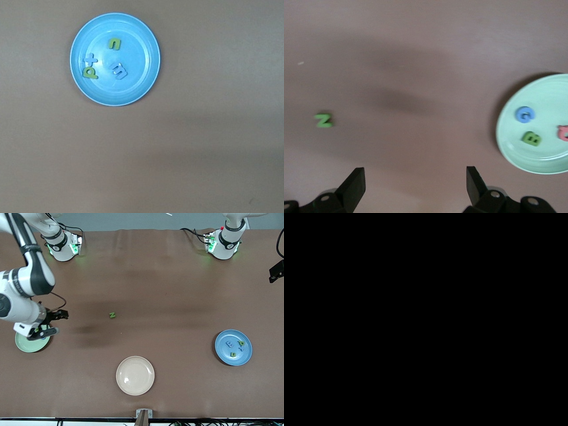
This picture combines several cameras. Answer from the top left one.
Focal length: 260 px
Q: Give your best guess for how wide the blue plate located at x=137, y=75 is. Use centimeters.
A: 20.0cm
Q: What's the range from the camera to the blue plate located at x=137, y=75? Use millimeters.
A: 583mm
